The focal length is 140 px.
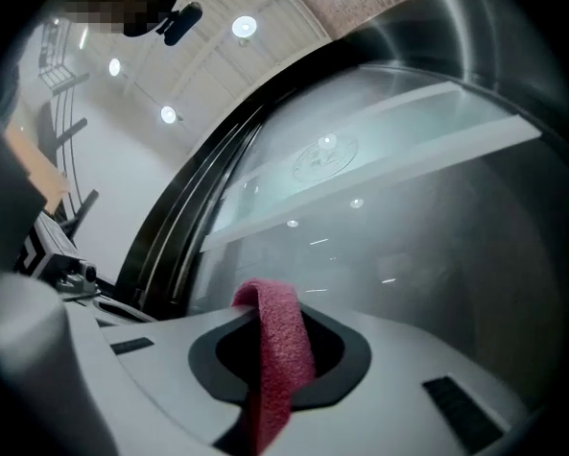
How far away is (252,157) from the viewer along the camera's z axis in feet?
1.564

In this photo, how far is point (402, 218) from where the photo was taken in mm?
107

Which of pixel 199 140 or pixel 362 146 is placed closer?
pixel 362 146

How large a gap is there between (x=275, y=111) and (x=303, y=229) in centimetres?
100.4

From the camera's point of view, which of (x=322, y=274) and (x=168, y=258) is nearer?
(x=322, y=274)

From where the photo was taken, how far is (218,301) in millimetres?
207

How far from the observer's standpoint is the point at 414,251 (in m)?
0.090

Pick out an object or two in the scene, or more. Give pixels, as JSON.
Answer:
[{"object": "glass", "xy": [412, 201]}, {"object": "cloth", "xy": [278, 348]}]

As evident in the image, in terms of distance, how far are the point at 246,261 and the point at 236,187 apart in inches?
10.86

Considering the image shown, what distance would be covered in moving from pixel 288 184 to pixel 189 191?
1.735 feet

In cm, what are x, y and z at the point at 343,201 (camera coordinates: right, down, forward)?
(6.8, -3.1, 15.9)

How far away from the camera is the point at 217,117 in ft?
11.345

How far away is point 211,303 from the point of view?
0.706ft

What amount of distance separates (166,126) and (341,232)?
631.3 cm

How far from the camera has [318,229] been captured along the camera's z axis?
161mm

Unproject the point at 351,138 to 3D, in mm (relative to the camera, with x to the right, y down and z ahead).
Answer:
(111, -149, 204)

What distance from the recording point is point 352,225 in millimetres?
137

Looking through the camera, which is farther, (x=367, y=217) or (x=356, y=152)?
(x=356, y=152)
